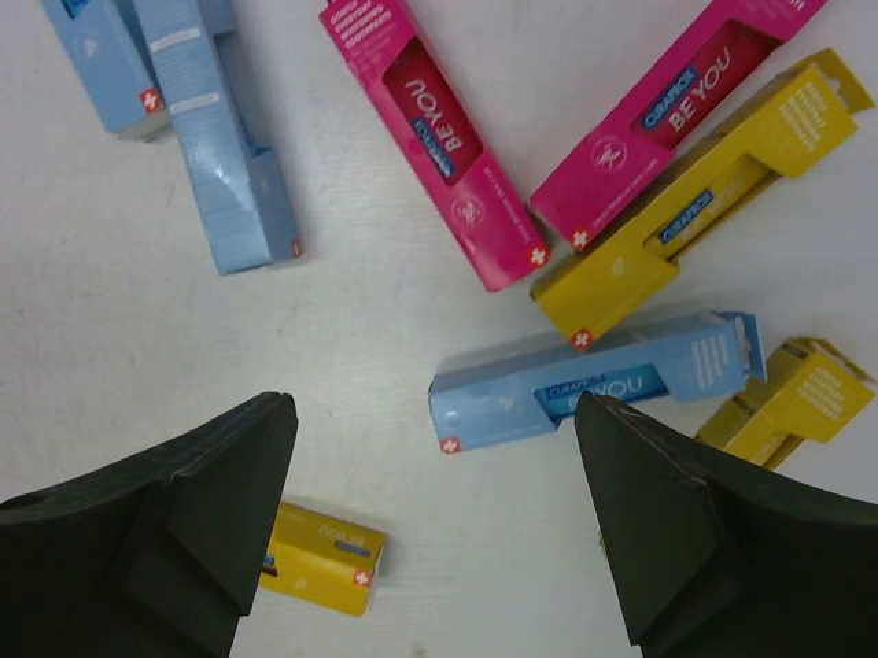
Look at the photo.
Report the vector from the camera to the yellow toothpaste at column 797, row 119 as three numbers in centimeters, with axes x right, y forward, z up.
(16.1, 23.8, 9.3)
